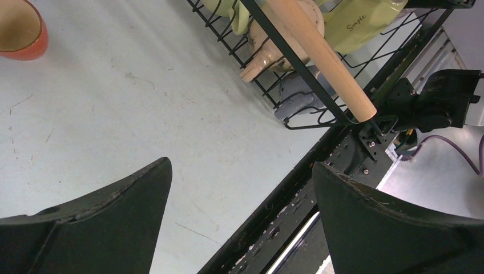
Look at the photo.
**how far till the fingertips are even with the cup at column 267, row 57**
About 20.3 cm.

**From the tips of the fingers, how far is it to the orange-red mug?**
About 31.9 cm.

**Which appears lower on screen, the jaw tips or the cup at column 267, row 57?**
The jaw tips.

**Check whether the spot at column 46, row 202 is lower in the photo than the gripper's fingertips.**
Yes.

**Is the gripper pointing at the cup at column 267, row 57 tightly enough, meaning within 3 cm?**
No.

